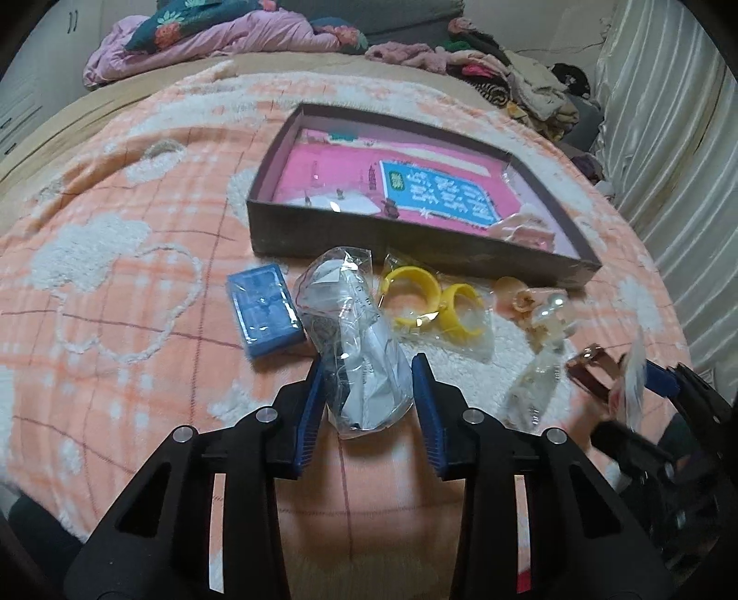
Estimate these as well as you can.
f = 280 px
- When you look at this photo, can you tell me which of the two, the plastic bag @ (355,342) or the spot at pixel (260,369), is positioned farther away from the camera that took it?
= spot at pixel (260,369)
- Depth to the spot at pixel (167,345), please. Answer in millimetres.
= 125
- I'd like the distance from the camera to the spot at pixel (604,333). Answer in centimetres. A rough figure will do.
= 21
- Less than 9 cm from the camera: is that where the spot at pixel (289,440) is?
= Yes.
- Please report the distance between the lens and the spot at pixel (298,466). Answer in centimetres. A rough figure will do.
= 6
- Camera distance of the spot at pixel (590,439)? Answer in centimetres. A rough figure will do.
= 15
